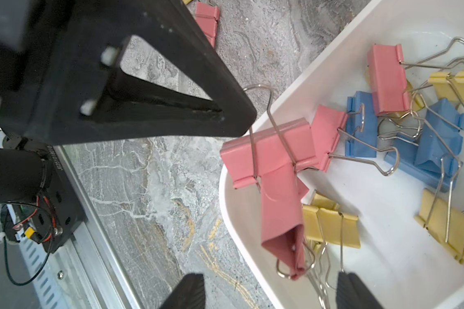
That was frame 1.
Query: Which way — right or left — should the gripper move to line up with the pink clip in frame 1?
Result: right
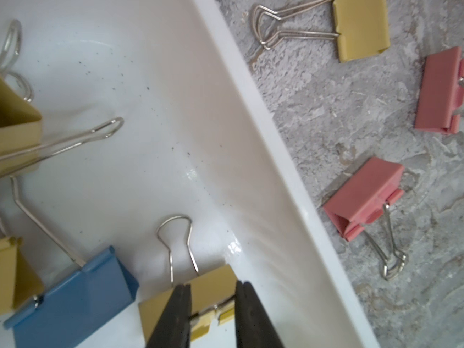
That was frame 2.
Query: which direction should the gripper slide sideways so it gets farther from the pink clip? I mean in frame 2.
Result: left
